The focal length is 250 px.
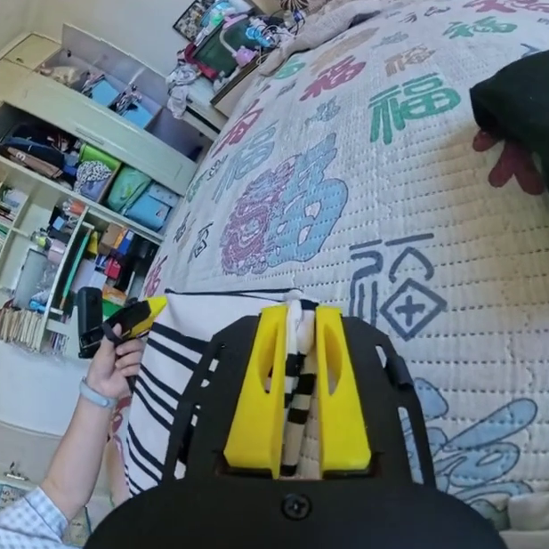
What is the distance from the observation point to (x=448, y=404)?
87 millimetres

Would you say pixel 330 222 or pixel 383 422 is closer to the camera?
pixel 383 422

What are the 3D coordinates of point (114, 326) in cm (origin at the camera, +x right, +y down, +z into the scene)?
(-21.7, 6.1, 29.5)

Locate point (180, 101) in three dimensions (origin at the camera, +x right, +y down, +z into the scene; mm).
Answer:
(-678, -1229, 1508)

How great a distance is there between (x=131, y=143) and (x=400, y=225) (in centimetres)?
244.2

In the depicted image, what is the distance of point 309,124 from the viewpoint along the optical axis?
310 millimetres

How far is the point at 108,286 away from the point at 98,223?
53.2 cm

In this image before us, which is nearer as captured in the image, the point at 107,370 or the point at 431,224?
the point at 431,224

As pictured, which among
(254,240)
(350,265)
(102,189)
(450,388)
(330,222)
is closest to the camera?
(450,388)

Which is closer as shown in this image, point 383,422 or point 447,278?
point 383,422

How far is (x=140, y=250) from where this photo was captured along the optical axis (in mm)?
1892

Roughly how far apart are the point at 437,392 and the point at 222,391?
98mm

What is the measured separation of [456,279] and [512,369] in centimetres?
5.4

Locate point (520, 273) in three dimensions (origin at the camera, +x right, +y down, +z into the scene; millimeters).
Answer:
(117, -6, 84)

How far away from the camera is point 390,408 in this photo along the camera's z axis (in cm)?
6.2

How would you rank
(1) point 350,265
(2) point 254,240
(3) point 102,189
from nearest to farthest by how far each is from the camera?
(1) point 350,265, (2) point 254,240, (3) point 102,189

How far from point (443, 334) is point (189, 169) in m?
2.56

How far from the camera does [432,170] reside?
0.14 m

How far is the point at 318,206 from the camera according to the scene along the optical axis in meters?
0.21

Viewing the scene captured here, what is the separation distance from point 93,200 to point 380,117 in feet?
7.28

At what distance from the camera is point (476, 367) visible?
84 millimetres

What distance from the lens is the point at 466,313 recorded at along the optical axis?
98mm

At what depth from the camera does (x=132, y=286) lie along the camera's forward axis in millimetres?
2225
